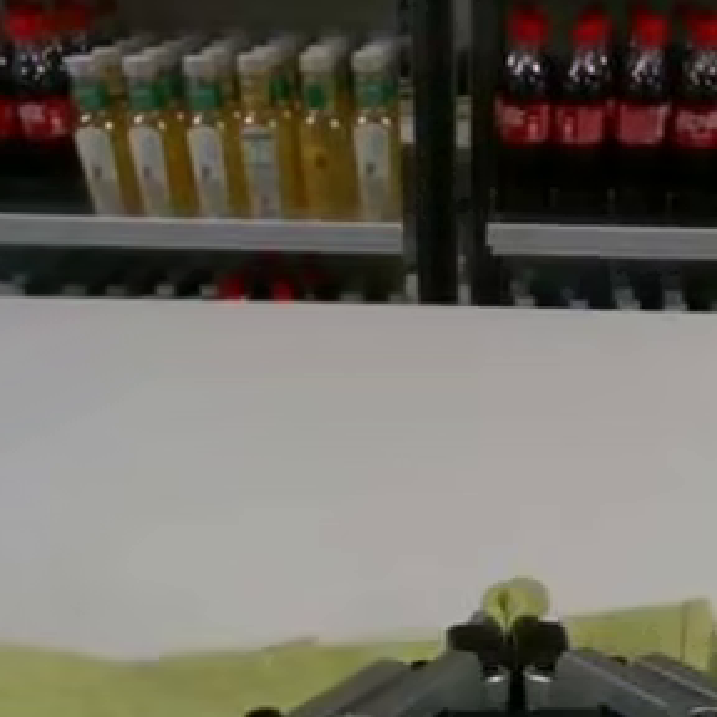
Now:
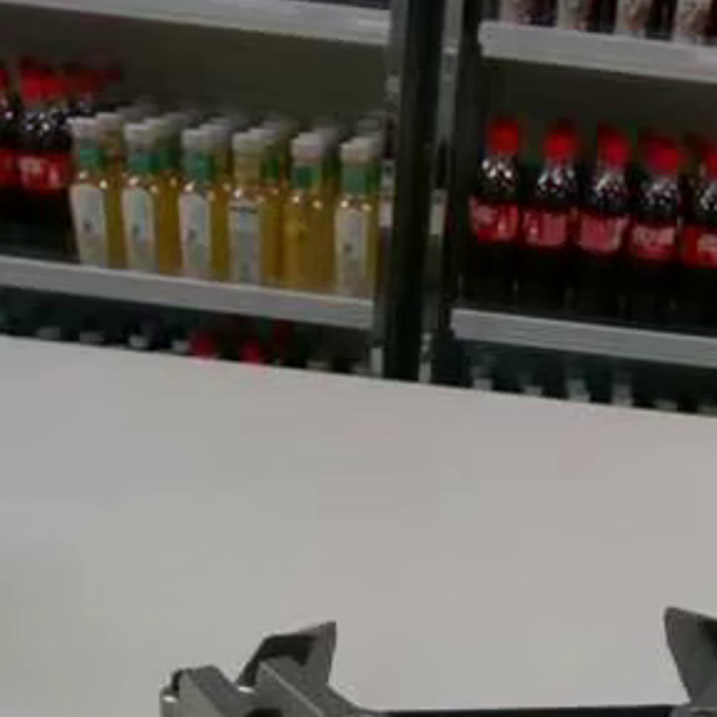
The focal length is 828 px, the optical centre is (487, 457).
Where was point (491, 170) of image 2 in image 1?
[517, 66]
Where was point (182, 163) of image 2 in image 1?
[187, 93]
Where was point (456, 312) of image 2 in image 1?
[492, 227]
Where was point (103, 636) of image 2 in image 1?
[135, 624]
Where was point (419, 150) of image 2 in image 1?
[437, 55]
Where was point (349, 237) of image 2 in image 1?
[371, 156]
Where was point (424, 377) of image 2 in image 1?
[463, 299]
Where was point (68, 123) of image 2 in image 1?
[64, 62]
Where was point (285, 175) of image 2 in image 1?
[296, 95]
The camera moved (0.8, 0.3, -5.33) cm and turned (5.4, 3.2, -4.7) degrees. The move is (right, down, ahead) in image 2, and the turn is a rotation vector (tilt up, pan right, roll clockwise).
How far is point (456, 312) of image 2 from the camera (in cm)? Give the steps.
Match in image 1: (492, 227)
Lens distortion: small
With the camera's turn undone = (492, 227) rotated by (-5.4, -3.2, 4.7) degrees = (461, 308)
Disparity in x = 461 - 456 = 5 px, too small to triangulate
Estimated depth ≈ 108.6 cm
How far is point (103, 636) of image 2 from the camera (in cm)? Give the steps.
Match in image 1: (135, 624)
Lens distortion: small
With the camera's turn undone = (135, 624) rotated by (-5.4, -3.2, 4.7) degrees = (54, 679)
Disparity in x = 54 - 103 = -49 px
Pixels from centre = 54 - 487 = -433 px
Depth = (focal length × move right - pixels from centre × move ahead) / disparity = (828 × 0.8 - (-433) × (-5.33)) / (-49) = (662.4 - 2307.89) / (-49) = -1645.49 / (-49) = 33.6 cm
